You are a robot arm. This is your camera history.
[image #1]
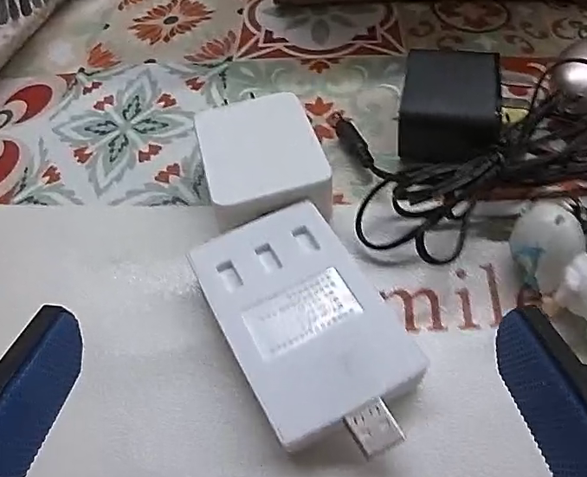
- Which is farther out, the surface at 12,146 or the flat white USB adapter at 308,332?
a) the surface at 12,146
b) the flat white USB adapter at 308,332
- a) the surface at 12,146
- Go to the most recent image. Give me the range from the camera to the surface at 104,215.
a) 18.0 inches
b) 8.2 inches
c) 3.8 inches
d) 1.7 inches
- b) 8.2 inches
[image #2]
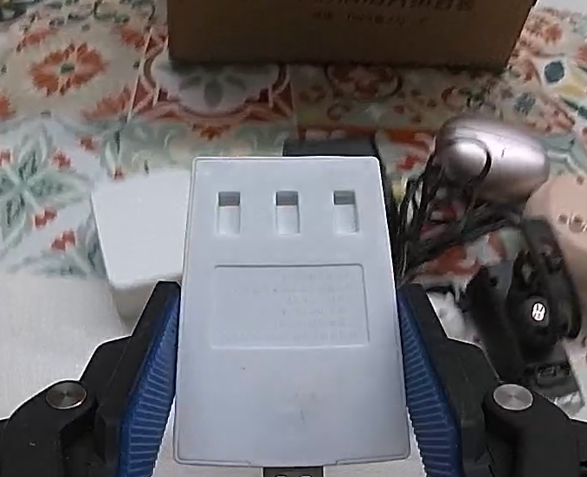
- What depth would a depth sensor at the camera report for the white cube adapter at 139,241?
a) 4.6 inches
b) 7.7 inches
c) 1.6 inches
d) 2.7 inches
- b) 7.7 inches
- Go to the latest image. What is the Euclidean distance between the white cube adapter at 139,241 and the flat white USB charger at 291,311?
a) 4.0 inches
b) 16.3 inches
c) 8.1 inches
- a) 4.0 inches
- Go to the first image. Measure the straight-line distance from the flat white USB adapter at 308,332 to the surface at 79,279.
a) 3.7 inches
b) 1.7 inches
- a) 3.7 inches
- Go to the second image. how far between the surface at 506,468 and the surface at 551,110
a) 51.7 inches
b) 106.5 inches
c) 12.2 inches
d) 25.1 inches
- c) 12.2 inches
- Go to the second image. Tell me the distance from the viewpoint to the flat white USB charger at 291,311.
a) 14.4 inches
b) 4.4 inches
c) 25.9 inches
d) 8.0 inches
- b) 4.4 inches
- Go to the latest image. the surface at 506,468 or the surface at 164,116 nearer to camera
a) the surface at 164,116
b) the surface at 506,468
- b) the surface at 506,468
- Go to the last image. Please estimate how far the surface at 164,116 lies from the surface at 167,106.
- 0.4 inches
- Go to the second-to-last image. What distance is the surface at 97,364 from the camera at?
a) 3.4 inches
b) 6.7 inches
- b) 6.7 inches
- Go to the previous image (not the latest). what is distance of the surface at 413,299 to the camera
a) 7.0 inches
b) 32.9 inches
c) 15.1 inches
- a) 7.0 inches
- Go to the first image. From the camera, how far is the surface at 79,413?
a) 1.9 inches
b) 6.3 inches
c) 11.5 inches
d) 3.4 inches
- b) 6.3 inches
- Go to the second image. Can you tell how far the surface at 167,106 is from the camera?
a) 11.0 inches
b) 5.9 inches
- a) 11.0 inches
